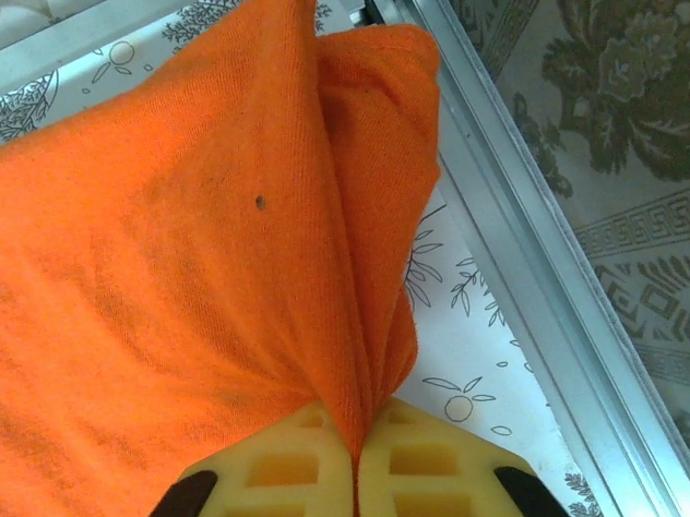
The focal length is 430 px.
Input: What's the camera's distance to the orange t-shirt near (214, 248) in m? Answer in a sentence.
Output: Its depth is about 0.112 metres.
Input: Identify the one closer to the camera: pixel (197, 20) or pixel (38, 392). Answer in a sentence.
Output: Pretty sure it's pixel (38, 392).
Input: Give me the range from the camera to pixel (596, 82). I need it in m. Tell me briefly.
Output: 0.128 metres from the camera.
Input: Estimate the camera's range to pixel (626, 369). I need it in m. Answer in a sentence.
Output: It's about 0.170 metres away.
Input: From this vantage point, how far off is pixel (57, 327) in m? Tell me briefly.
Output: About 0.125 metres from the camera.
